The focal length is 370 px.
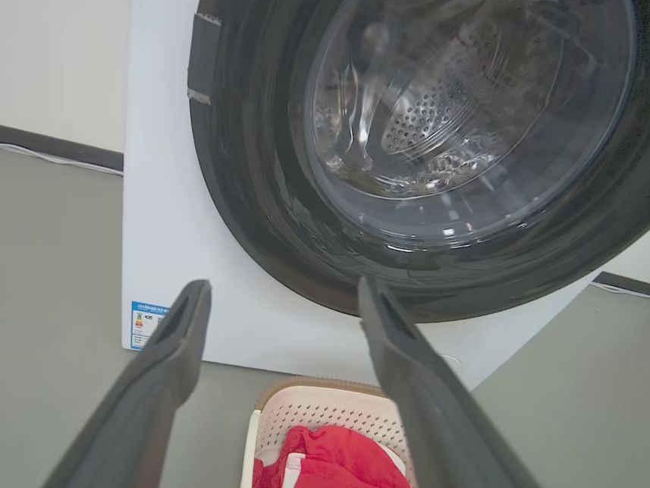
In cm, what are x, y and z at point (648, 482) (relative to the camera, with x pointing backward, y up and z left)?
(-72.0, -44.6, -60.5)

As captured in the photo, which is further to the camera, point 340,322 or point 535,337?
point 535,337

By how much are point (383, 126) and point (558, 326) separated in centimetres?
87.8

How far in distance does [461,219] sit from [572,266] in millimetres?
133

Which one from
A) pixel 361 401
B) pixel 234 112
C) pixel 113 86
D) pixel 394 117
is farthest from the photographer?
pixel 113 86

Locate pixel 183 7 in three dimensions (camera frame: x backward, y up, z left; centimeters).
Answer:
(-28.1, 19.1, 11.4)

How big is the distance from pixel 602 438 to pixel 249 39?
3.107ft

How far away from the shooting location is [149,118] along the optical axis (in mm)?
330

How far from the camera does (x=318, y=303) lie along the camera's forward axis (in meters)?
0.47

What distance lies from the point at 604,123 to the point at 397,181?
20.2 cm

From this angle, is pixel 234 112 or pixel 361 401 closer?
pixel 234 112

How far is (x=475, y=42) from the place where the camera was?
0.35 meters

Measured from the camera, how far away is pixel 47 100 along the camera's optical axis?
0.84 meters

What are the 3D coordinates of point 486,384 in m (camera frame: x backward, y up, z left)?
(-0.768, -0.280, -0.318)

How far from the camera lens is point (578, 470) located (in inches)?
27.02

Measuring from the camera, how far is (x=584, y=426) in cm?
77.3

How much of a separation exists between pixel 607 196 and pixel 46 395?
2.382 feet

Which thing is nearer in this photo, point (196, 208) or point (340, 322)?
point (196, 208)

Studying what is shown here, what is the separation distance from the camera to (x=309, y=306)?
0.51 m

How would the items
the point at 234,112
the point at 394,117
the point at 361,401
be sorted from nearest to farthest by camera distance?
1. the point at 234,112
2. the point at 394,117
3. the point at 361,401

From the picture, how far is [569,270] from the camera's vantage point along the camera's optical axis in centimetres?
44.9

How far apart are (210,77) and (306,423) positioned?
442 millimetres

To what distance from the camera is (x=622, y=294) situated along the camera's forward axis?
1275 mm
